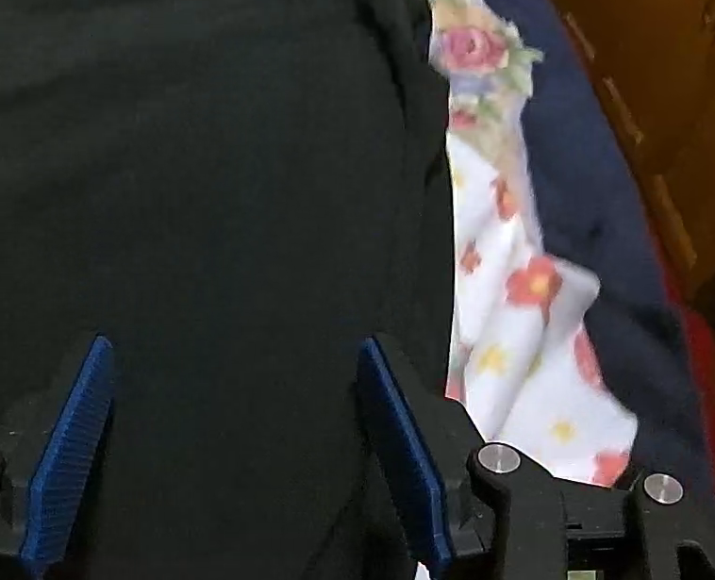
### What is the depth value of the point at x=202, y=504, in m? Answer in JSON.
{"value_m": 0.109}

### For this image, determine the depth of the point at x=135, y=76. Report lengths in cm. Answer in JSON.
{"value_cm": 17.0}

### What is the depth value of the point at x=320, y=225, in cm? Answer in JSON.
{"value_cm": 15.0}

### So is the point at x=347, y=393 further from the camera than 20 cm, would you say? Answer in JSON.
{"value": false}

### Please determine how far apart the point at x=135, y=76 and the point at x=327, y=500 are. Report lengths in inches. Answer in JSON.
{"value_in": 5.5}

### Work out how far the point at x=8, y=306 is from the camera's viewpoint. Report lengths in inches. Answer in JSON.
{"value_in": 5.0}

